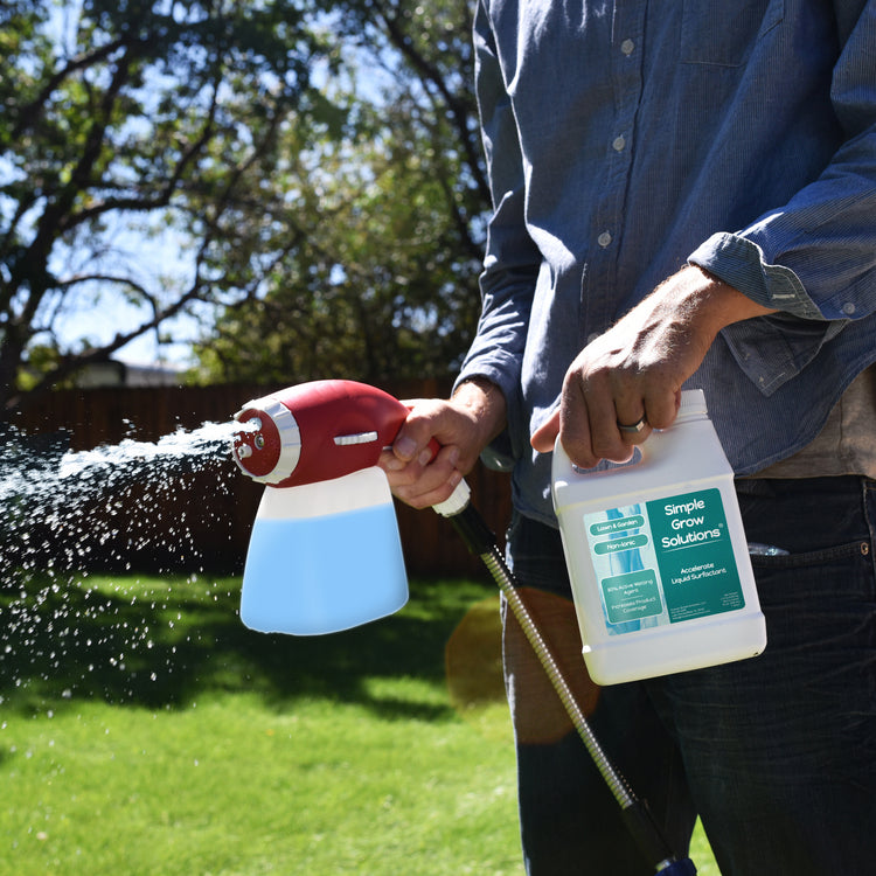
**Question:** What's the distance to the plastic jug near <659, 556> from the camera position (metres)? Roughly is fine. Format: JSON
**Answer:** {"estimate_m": 1.15}

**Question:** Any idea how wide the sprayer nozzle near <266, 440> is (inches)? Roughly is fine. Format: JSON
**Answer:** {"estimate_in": 3}

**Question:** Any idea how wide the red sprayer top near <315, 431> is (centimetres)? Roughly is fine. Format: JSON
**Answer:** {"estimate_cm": 8}

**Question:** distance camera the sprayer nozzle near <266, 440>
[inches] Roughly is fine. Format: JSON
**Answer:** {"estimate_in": 45}

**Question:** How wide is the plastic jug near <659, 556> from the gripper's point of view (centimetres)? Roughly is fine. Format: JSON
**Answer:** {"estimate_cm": 14}

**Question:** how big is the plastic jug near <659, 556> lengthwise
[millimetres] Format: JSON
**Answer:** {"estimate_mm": 226}

